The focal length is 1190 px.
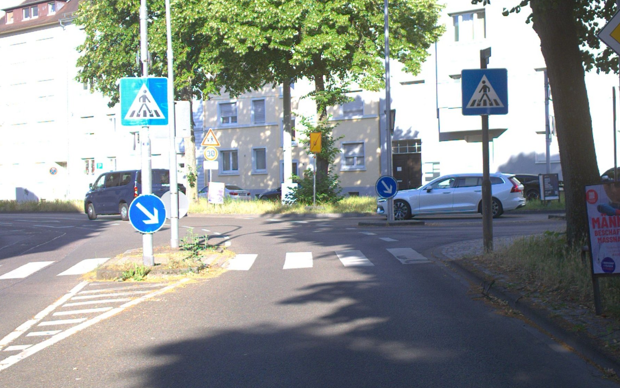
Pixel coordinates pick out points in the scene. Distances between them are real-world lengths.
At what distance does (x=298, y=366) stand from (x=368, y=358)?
675 mm

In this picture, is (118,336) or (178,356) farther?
(118,336)

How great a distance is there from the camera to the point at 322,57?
45.4 m

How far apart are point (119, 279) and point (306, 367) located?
27.8 ft

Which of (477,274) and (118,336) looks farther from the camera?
(477,274)

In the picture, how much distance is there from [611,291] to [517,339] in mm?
2131

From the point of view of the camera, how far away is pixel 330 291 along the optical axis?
15.2 meters

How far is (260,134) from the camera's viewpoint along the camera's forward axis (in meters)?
72.6

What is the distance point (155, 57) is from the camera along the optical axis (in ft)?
170

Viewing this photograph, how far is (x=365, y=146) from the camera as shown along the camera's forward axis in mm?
66906

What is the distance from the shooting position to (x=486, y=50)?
59.7 metres

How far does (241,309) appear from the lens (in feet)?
44.1

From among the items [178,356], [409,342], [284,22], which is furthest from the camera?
[284,22]

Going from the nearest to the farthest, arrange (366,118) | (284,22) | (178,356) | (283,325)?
(178,356), (283,325), (284,22), (366,118)

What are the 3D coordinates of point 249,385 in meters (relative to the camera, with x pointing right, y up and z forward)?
(-0.44, -1.38, 8.59)

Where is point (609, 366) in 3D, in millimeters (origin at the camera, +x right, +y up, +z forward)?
(2349, -1345, 9318)

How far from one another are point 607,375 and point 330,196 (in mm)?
36596

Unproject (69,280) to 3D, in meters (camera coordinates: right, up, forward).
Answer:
(-3.62, -1.29, 17.83)

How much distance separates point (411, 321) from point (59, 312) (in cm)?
392

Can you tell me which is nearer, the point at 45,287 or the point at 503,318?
the point at 503,318

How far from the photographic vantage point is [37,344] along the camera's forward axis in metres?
10.8

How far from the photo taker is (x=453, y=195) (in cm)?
3740

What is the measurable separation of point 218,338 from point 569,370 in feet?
11.3
